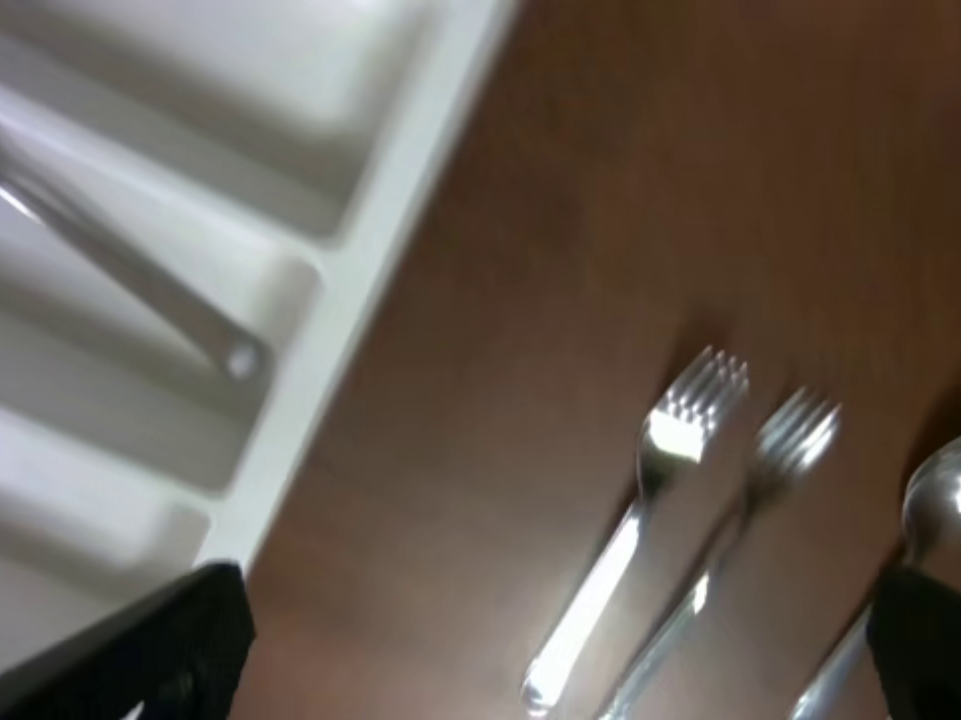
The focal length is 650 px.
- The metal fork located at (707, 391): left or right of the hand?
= right
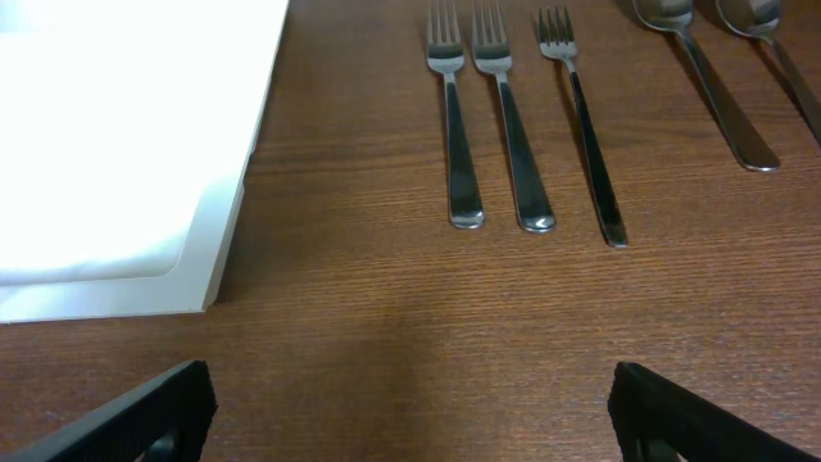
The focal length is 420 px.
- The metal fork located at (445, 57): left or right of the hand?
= right
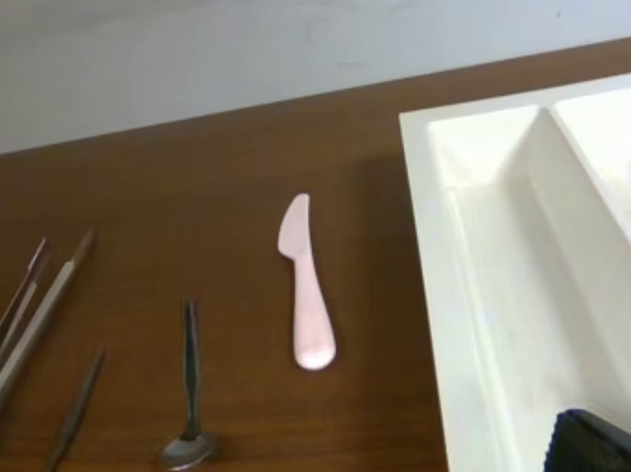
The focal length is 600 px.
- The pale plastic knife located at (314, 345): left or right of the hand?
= right
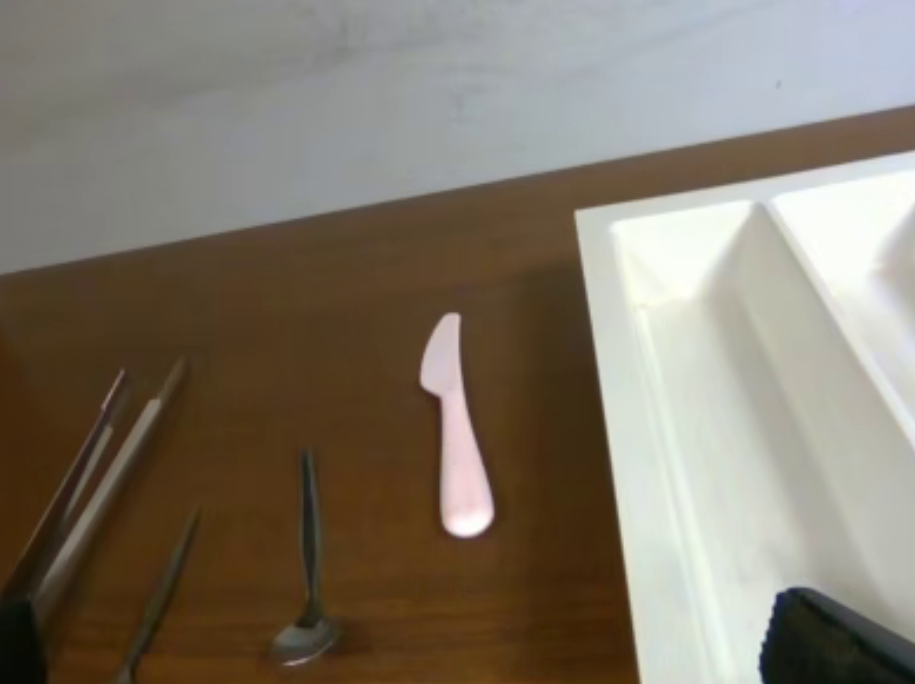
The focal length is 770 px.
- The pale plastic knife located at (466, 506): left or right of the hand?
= right
